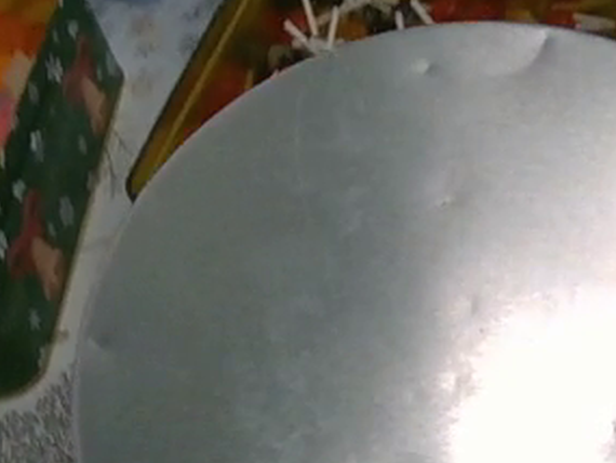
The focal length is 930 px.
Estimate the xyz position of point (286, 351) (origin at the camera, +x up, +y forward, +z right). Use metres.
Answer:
(-0.012, 0.092, -0.002)

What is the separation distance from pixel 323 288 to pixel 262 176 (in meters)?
0.01

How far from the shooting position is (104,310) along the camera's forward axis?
0.10 metres

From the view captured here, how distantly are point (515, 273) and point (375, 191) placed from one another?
0.02 metres

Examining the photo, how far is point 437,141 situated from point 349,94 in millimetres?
12

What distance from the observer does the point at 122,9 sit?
0.47 metres

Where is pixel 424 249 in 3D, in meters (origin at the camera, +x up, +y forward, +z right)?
(-0.002, 0.095, 0.012)

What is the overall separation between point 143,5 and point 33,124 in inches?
5.28

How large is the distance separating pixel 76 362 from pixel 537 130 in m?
0.05

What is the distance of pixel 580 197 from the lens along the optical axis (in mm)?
96

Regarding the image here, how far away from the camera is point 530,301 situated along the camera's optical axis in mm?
90

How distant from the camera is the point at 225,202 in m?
0.10

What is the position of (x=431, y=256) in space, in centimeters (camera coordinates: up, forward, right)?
(-0.3, 9.5, 1.3)

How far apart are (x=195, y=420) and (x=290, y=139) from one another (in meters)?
0.03

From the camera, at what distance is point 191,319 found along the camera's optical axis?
0.314ft

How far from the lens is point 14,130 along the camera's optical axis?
0.34m

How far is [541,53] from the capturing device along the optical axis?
0.11 metres

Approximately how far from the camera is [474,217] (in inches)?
3.79
